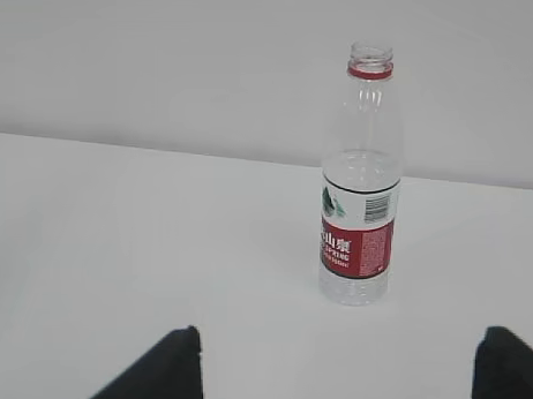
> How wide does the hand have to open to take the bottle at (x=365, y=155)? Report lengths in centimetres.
~5.9 centimetres
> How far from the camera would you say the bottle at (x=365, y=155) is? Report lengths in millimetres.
~416 millimetres
